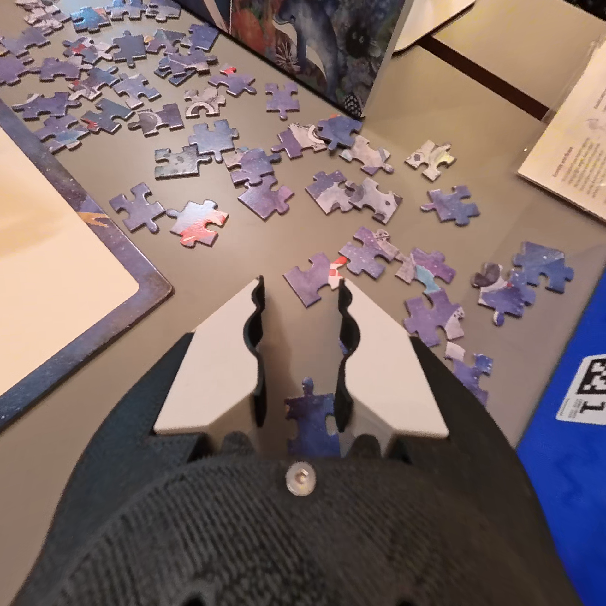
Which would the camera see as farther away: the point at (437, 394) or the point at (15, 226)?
The point at (15, 226).
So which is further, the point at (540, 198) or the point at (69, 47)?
The point at (69, 47).
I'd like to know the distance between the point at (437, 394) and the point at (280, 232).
Approx. 13.9 centimetres.
